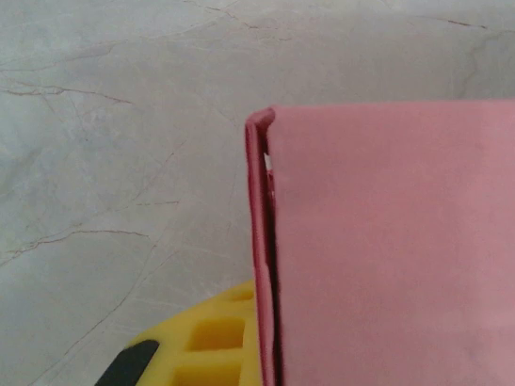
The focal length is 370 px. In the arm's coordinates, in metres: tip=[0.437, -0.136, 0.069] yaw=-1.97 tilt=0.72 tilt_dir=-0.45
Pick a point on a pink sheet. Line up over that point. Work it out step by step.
Pink sheet: pixel (425, 235)
Going straight down, the gripper lands at: (278, 288)
Gap right in the image ≈ 0.016 m
Gap up in the image ≈ 0.012 m
Image right, in the arm's axes = (cos(yaw), sin(yaw)) = (cos(-1.97), sin(-1.97)) = (-0.389, -0.921)
Image up, in the arm's axes = (-sin(yaw), cos(yaw)) = (0.921, -0.389)
Move = gap right × image right + gap up × image up = 0.016 × (-0.389, -0.921) + 0.012 × (0.921, -0.389) = (0.005, -0.019) m
Goal = tip + move = (0.437, -0.136) + (0.005, -0.019) = (0.442, -0.155) m
Length of the move = √(0.005² + (-0.019)²) = 0.01965 m
Lined up before moving (within 0.02 m)? 0.01965 < 0.02, so yes
